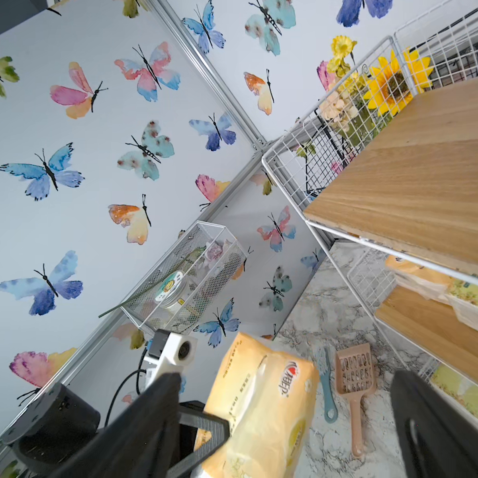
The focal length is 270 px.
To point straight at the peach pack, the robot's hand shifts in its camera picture down.
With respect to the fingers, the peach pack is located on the left.
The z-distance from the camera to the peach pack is 245 mm.
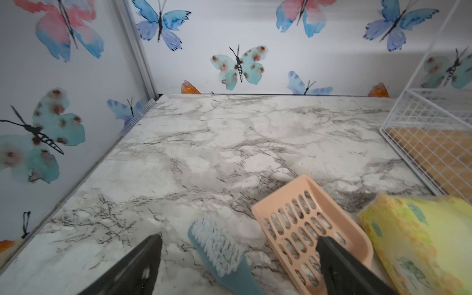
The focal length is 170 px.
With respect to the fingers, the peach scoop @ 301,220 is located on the right.
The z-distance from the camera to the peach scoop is 192 mm.
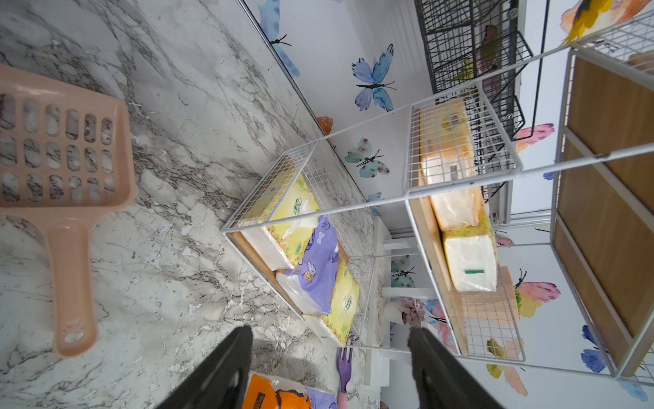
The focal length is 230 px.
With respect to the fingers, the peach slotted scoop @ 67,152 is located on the left.
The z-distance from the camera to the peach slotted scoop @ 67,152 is 186 mm.
